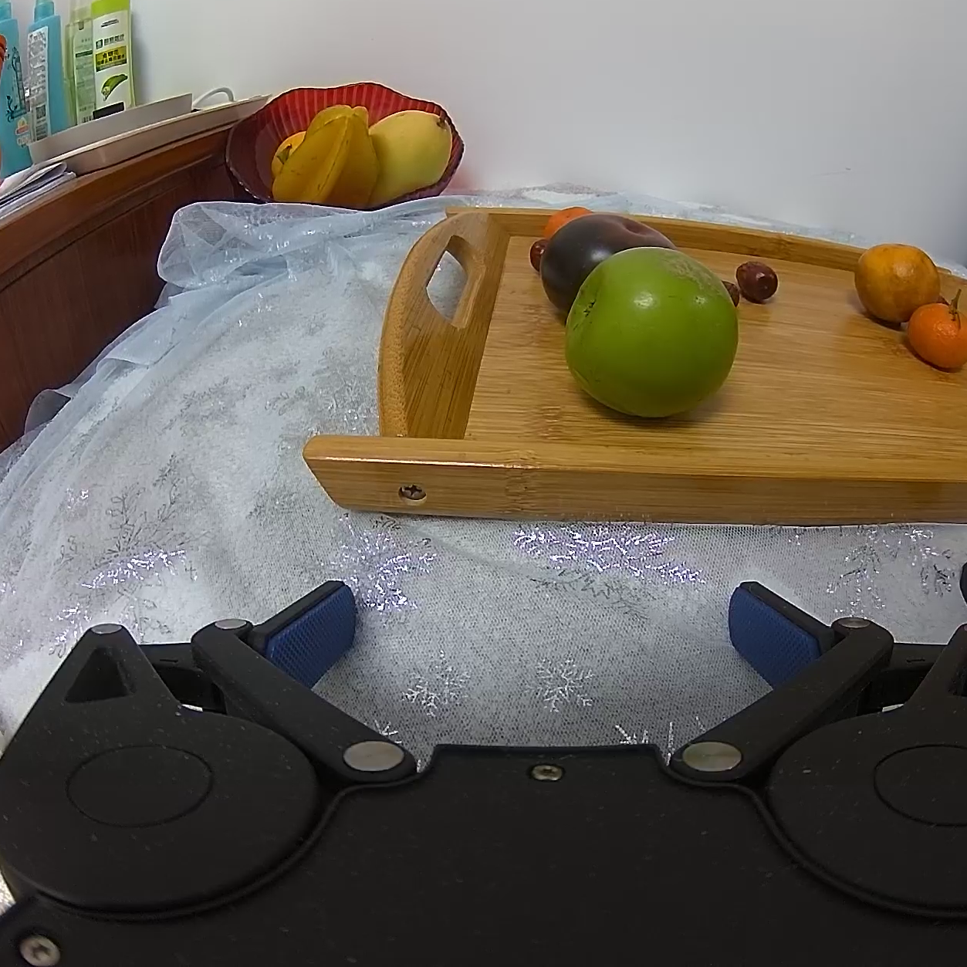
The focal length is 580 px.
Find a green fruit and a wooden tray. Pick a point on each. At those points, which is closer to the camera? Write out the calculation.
Green fruit: pixel (654, 320), depth ≈ 17.2 cm
Wooden tray: pixel (829, 425), depth ≈ 21.0 cm
Comparison: 17.2 < 21.0
Closer to the camera: green fruit
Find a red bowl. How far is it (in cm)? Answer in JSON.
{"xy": [255, 139], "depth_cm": 42.7}
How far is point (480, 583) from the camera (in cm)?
16.0
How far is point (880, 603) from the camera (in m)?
0.153
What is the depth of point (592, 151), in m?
0.592
